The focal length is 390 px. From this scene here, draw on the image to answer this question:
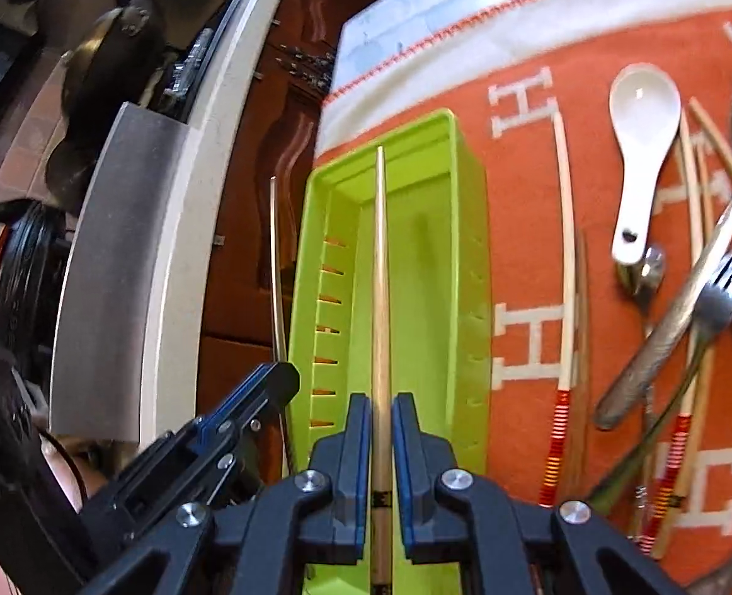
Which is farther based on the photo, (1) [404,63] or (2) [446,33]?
(1) [404,63]

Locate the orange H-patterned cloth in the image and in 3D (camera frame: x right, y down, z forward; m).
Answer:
[535,78], at (0.105, -0.139, 0.198)

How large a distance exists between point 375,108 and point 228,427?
0.27 m

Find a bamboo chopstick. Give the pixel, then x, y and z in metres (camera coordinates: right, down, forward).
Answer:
[378,273], at (0.005, -0.010, 0.155)

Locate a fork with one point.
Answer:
(723, 285)

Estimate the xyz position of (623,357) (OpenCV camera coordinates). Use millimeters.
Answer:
(114, 26, 142)

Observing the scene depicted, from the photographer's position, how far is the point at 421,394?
0.21 metres

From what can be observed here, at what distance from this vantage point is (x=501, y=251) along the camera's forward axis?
198mm

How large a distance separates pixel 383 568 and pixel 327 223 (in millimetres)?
216

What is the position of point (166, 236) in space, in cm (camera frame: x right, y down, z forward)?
(-19.0, -5.8, 33.0)

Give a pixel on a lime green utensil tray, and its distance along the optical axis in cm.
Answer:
(469, 247), 17.5 cm

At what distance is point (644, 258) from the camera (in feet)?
0.46

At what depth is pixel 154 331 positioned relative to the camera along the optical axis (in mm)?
294

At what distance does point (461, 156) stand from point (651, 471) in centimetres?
17.3

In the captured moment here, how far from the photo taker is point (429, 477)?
3.17 inches

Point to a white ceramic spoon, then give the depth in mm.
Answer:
(638, 147), 141 mm

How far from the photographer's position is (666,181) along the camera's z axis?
0.14 m

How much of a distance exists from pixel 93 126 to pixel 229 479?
664 mm

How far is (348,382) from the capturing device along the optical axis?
25.2 centimetres

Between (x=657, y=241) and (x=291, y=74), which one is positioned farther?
(x=291, y=74)

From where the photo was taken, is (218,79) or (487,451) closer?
(487,451)

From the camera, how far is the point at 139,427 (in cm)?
29.7

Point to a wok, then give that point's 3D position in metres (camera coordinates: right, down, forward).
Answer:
(113, 53), at (-0.388, -0.372, 0.405)
